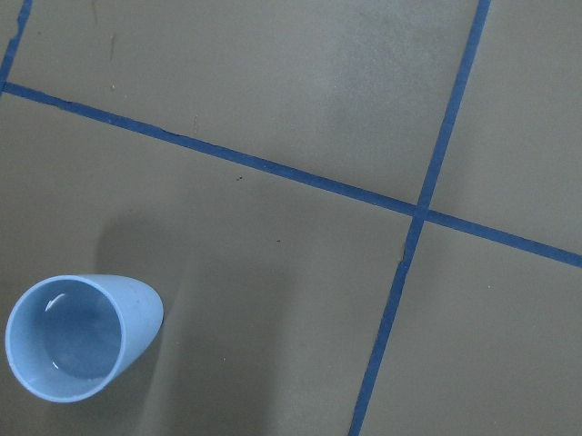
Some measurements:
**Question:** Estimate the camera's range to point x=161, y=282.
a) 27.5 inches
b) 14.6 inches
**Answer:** b) 14.6 inches

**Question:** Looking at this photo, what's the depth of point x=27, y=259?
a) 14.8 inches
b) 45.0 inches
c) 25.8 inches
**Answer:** a) 14.8 inches

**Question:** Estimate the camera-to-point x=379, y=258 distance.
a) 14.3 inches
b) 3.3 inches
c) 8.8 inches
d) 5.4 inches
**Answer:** a) 14.3 inches

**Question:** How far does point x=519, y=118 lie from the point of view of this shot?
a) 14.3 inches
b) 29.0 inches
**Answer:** a) 14.3 inches

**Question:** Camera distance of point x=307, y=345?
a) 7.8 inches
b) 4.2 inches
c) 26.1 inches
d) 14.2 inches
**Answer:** d) 14.2 inches

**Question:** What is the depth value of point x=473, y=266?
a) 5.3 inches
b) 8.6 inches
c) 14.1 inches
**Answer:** c) 14.1 inches

